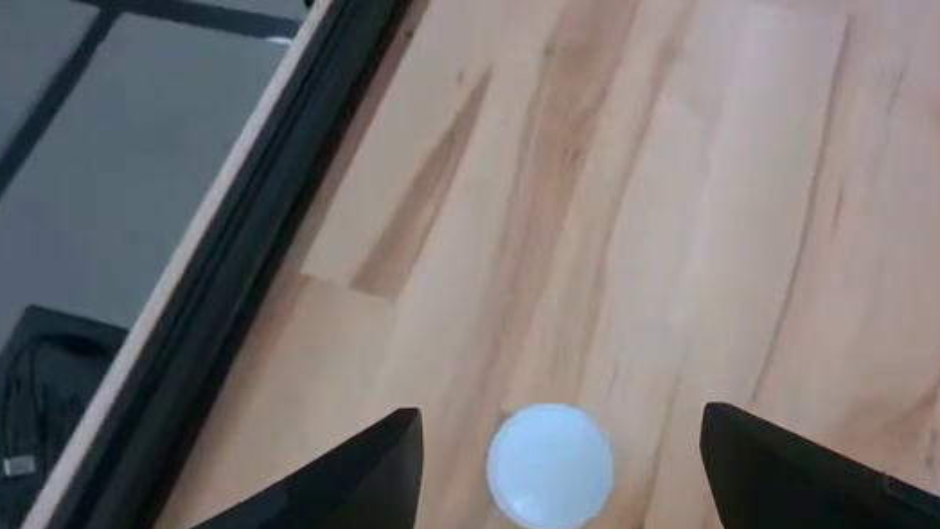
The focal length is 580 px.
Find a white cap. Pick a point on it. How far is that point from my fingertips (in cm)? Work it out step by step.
Where the fingertips would meet: pixel (559, 431), depth ≈ 11.0 cm
White cap: pixel (550, 466), depth ≈ 11.6 cm
Forward = object depth - fingertip depth = 11.6 - 11.0 = 0.6 cm
Right of the fingertips ≈ -0.1 cm
Down from the fingertips ≈ 0.8 cm
Total distance = √(forward² + right² + down²) = √(0.6² + (-0.1)² + 0.8²) = 1.0 cm
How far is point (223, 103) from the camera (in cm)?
136.4
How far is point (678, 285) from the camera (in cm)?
19.1
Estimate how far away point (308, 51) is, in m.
0.23
